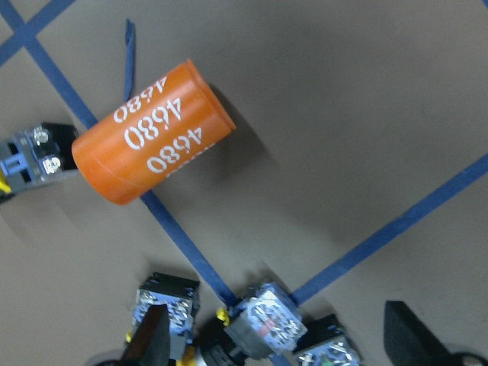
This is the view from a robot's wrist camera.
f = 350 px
Question: I'm curious how wide the orange cylinder at 156,133 is. [cm]
Answer: 4.4 cm.

Question: What's the depth to the orange cylinder at 156,133, in cm?
Answer: 18.2 cm.

Question: The orange cylinder at 156,133 — how long is it, in cm?
Answer: 8.0 cm.

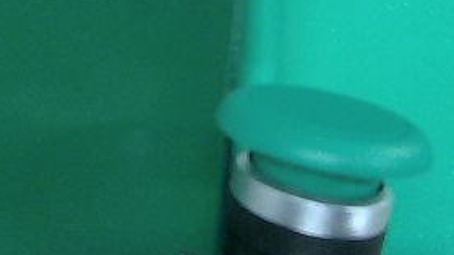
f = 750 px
Question: What's the depth to the green-capped button at 329,146, in cm?
Answer: 14.9 cm.

Question: The green-capped button at 329,146 — how long is it, in cm?
Answer: 4.4 cm.

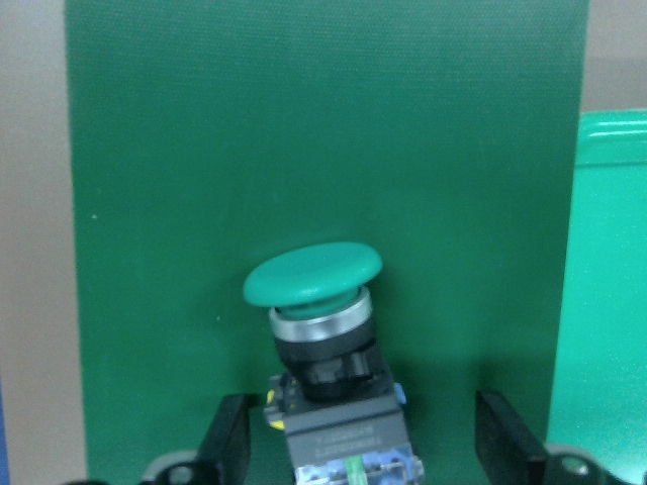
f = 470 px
Question: What's the depth to the green-capped button at 308,282, in cm?
Answer: 12.8 cm.

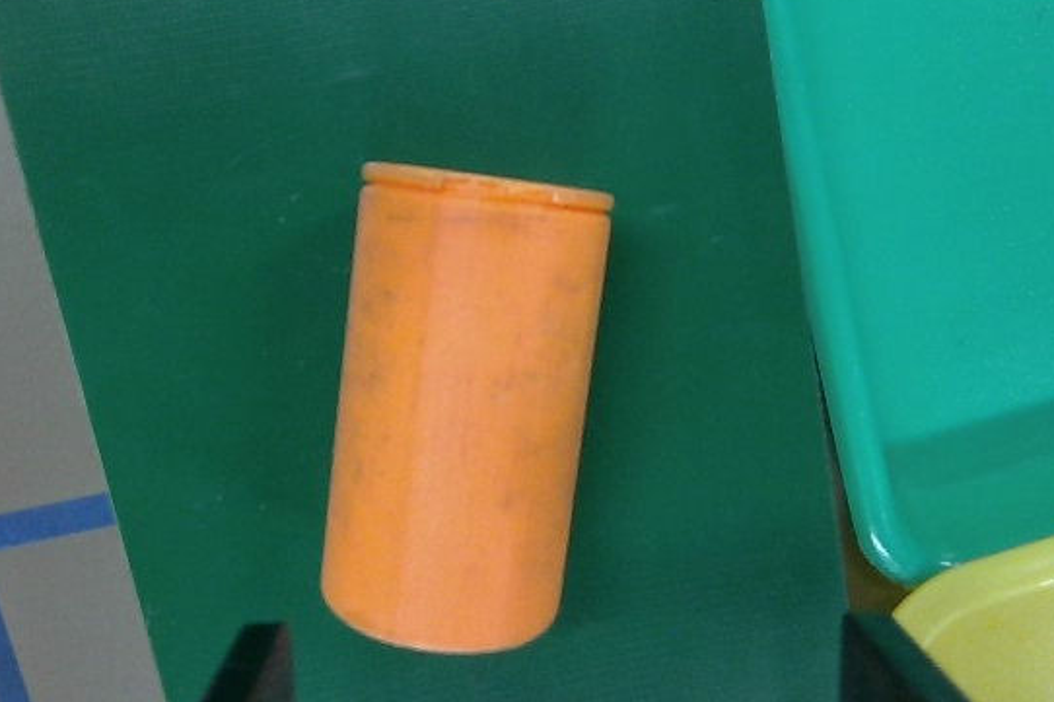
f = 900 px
Question: What's the depth to the orange cylinder at 479,269, in cm?
Answer: 14.6 cm.

